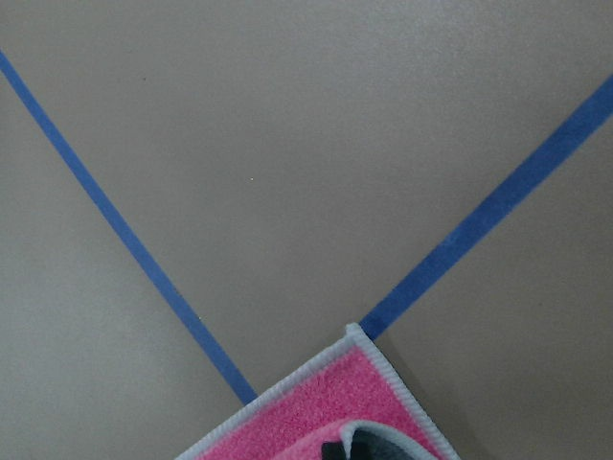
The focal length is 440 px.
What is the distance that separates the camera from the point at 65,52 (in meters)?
0.289

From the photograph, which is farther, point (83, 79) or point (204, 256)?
point (83, 79)

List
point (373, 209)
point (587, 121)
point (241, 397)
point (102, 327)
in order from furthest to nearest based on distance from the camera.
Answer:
point (102, 327) → point (241, 397) → point (373, 209) → point (587, 121)

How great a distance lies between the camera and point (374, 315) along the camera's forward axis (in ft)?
0.642

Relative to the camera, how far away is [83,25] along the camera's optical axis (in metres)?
0.282

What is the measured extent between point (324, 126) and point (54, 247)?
0.670 ft

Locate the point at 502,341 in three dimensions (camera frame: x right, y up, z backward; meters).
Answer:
(0.077, -0.045, -0.174)

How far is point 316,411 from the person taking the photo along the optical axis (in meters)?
0.206

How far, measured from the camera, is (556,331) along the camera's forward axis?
0.543 feet

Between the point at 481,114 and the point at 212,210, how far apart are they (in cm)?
13.9

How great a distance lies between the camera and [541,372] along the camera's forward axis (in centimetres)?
16.8

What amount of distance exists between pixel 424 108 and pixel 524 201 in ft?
0.182

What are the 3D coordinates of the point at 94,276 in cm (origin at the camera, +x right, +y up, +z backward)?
(-13.2, -3.0, -27.5)

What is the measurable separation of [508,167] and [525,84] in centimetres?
3.2

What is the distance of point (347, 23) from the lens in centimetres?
20.3

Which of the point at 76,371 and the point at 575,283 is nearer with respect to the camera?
the point at 575,283

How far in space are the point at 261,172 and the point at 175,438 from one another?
15.5 cm

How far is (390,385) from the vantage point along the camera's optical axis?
190 mm

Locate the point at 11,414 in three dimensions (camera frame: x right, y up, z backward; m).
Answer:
(-0.210, -0.132, -0.312)

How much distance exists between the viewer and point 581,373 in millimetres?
162

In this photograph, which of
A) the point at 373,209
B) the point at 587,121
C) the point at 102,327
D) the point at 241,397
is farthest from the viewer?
the point at 102,327

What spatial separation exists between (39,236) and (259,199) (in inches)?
6.92

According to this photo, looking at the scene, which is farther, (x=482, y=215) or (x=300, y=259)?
(x=300, y=259)
